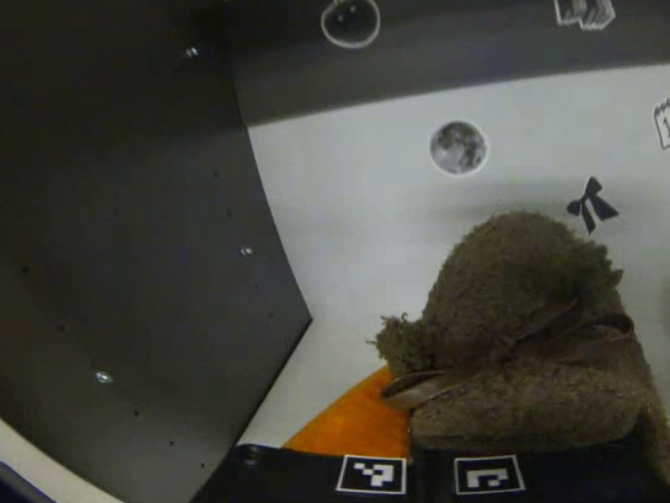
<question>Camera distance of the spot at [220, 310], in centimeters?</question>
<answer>24.9 centimeters.</answer>
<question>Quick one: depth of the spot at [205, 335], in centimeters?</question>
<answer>23.2 centimeters.</answer>
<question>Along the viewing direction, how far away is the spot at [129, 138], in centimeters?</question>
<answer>17.9 centimeters.</answer>
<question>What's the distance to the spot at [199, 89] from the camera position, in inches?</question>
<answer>9.2 inches.</answer>
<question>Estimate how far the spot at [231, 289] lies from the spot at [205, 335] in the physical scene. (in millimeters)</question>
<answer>44 millimeters.</answer>
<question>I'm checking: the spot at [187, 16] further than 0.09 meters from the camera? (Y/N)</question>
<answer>Y.</answer>
